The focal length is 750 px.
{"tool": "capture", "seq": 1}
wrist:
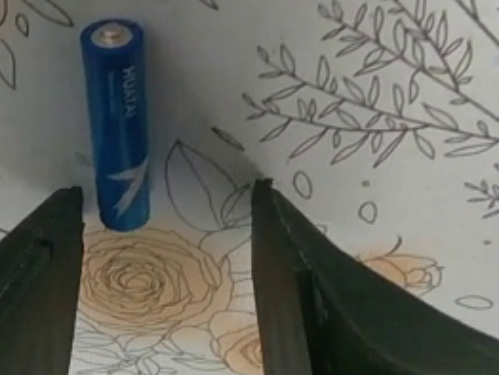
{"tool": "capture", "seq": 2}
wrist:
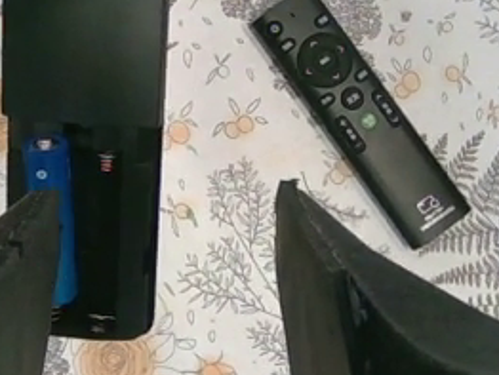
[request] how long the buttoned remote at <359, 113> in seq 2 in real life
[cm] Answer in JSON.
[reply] {"answer_cm": 15.0}
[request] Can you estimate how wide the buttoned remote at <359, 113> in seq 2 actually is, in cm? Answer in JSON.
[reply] {"answer_cm": 3.8}
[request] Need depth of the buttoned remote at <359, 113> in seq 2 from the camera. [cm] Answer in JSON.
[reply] {"answer_cm": 40.2}
